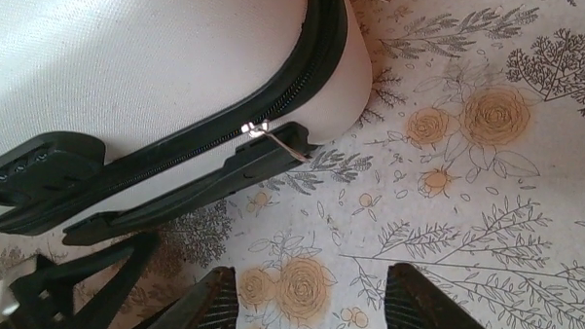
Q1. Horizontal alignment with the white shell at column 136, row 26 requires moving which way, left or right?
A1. left

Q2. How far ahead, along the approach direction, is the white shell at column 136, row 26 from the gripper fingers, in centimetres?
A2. 6.8

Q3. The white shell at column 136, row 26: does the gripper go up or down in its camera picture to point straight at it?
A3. up

